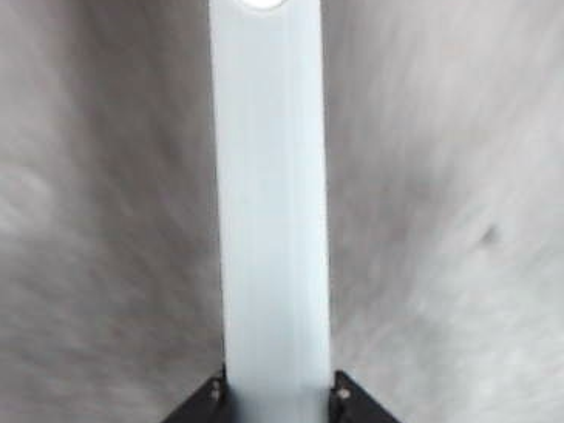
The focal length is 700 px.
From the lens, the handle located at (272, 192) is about 113 mm away.
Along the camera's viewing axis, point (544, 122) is 159 mm out.
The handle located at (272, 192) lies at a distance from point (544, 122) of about 77 mm.
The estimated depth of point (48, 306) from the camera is 150 mm.
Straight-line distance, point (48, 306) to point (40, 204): 22 mm.
